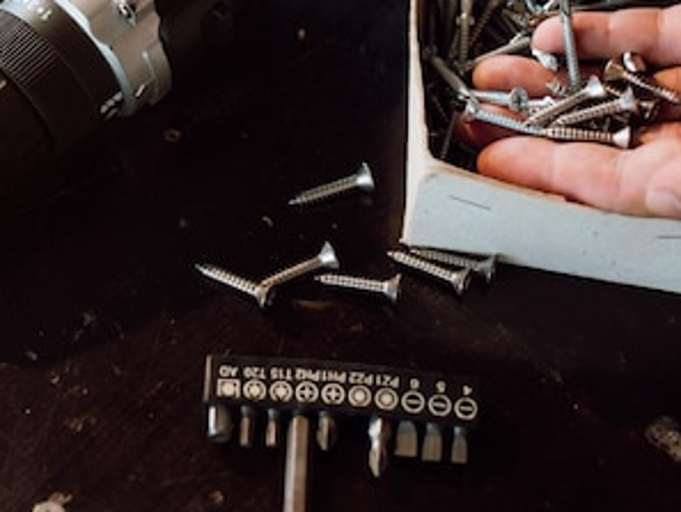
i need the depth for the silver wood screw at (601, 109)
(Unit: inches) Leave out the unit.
26

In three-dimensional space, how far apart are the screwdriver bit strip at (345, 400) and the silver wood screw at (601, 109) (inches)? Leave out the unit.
5

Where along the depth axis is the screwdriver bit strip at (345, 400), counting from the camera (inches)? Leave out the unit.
26

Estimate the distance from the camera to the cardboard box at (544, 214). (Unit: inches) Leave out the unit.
26

